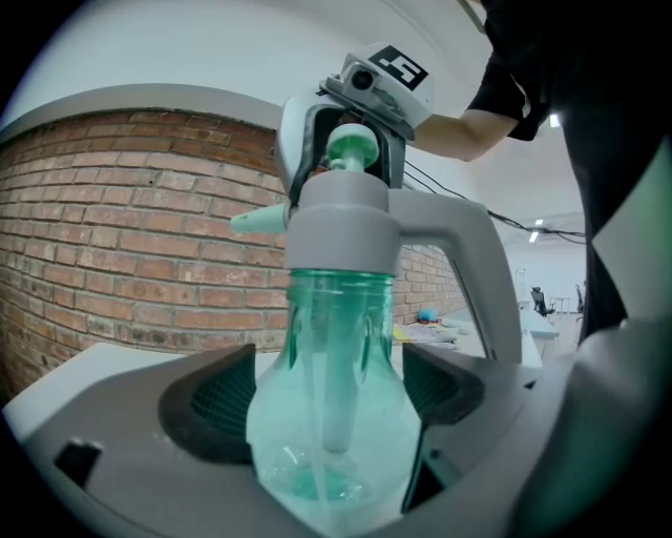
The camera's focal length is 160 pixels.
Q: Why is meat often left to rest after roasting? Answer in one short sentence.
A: Resting lets the meat hold on to more of its juices when it is carved.
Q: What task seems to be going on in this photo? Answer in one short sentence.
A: A gripper is being used to grasp or handle a spray bottle on a table.
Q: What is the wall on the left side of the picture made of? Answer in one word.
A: Brick
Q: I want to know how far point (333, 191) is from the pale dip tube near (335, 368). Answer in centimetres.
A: 8.3
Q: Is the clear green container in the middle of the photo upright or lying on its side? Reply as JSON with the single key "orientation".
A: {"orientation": "upright"}
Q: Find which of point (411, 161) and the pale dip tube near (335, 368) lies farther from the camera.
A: point (411, 161)
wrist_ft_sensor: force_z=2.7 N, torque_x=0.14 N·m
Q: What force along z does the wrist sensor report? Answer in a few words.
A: 2.7 N
